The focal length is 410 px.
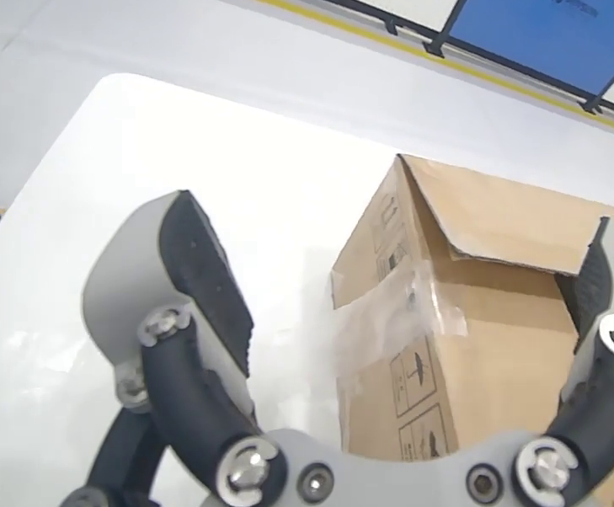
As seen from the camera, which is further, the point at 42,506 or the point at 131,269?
the point at 42,506

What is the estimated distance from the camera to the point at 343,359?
0.34 meters

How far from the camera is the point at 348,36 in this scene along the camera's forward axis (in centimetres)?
205.8

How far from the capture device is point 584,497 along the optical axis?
0.05 meters

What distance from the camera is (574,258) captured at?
23.2 cm

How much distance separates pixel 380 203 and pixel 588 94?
3188 millimetres

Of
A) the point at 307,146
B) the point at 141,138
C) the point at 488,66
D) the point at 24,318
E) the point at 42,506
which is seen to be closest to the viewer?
the point at 42,506

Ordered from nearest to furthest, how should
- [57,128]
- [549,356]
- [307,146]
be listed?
1. [549,356]
2. [307,146]
3. [57,128]

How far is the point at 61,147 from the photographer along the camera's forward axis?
16.17 inches

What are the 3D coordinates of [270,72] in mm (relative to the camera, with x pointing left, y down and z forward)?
(160, -757, 1673)

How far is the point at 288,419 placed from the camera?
1.073 ft

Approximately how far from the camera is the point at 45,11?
1476mm

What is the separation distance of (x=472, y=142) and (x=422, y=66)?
625mm

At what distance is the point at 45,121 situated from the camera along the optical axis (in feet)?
3.97

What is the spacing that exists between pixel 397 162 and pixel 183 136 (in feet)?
0.89

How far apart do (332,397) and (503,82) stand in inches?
106.42

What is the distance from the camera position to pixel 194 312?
3.46 inches

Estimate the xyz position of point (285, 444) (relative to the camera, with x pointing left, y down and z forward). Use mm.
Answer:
(3, 30, 68)

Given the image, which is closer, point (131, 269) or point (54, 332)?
point (131, 269)

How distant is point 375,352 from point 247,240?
0.608ft

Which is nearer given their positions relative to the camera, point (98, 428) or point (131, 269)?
point (131, 269)

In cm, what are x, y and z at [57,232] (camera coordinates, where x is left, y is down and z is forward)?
(19.7, -1.8, 36.4)

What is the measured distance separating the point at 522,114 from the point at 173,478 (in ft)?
8.42
